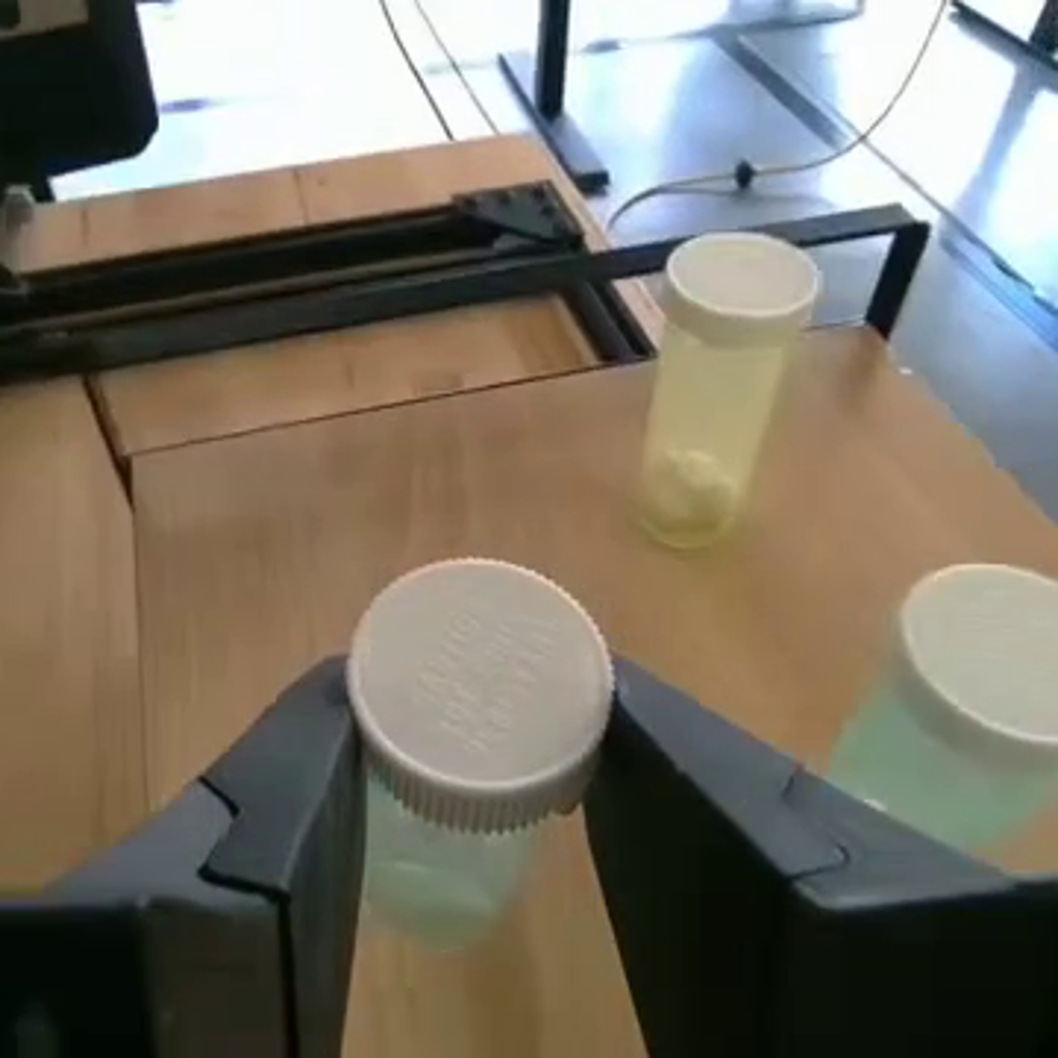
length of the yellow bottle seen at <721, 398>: 6.6 cm
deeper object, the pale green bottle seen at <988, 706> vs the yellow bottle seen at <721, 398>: the yellow bottle
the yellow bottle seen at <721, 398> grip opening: 2.4 cm
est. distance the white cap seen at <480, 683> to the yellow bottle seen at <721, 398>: 10.9 cm
